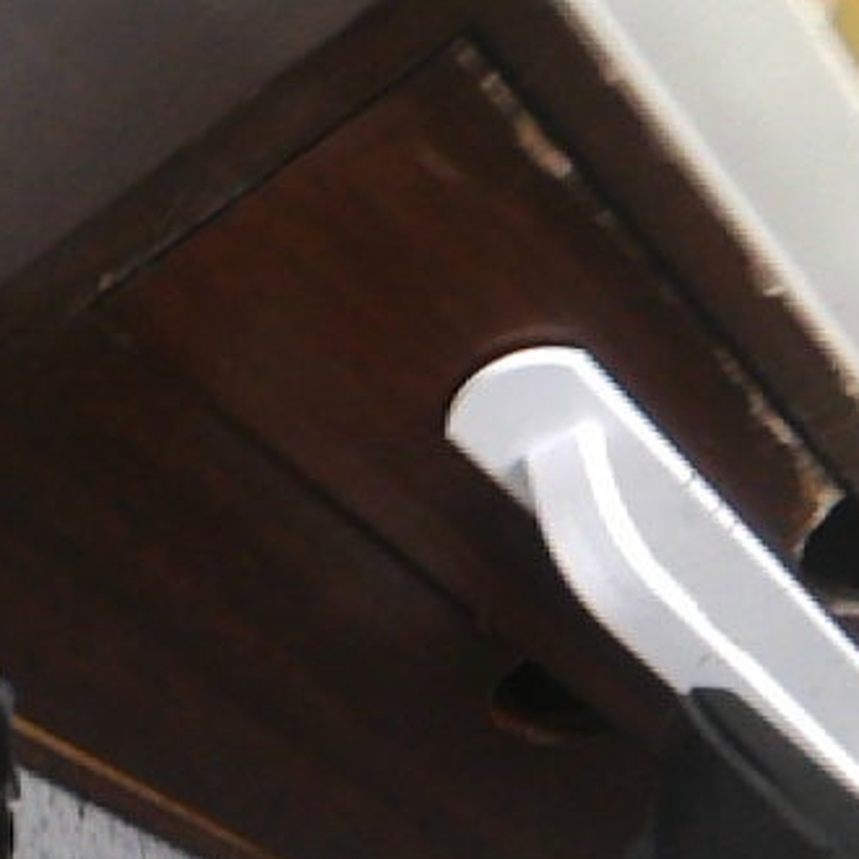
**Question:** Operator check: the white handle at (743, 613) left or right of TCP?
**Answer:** right

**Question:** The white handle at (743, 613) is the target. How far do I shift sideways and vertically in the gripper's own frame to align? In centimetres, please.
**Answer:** right 8.6; down 6.5

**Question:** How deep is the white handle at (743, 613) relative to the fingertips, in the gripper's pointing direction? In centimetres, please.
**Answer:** 14.1

